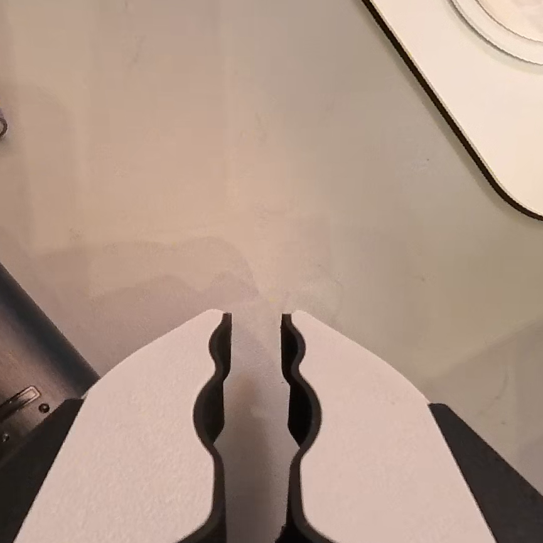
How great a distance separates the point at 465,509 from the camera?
70 mm

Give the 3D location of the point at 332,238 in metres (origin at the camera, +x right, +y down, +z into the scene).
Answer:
(0.022, -0.010, 0.193)

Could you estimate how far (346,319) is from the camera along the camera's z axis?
178 mm

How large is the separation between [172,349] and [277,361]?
62 mm

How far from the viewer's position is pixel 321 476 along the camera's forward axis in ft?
0.247

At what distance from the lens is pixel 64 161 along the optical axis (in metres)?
0.175

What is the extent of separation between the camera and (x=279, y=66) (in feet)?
0.741

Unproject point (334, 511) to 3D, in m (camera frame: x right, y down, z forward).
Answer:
(0.009, 0.035, 0.069)

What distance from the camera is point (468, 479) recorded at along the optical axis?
76 mm

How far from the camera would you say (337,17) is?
0.251 metres

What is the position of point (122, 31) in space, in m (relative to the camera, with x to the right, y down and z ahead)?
(-0.058, -0.089, 0.210)

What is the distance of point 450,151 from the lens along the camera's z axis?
0.765 ft

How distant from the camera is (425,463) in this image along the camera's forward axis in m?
0.079
